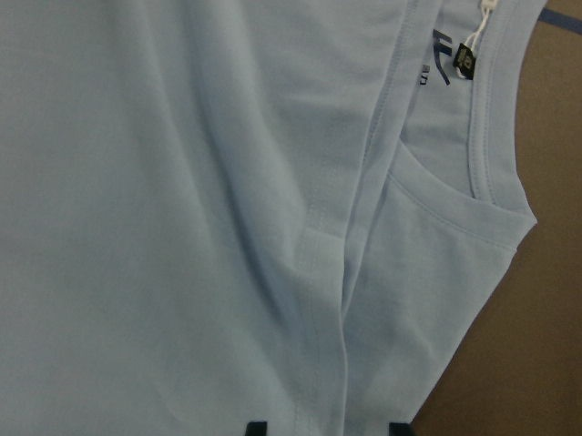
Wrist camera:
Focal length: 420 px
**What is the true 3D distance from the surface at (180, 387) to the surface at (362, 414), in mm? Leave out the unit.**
81

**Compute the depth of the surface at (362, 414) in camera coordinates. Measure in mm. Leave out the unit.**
187

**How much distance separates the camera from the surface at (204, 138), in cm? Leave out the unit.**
22.1

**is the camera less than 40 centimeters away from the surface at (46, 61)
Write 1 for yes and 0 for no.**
1

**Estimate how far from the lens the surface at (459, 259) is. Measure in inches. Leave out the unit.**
8.2

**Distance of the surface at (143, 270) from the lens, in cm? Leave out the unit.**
20.3

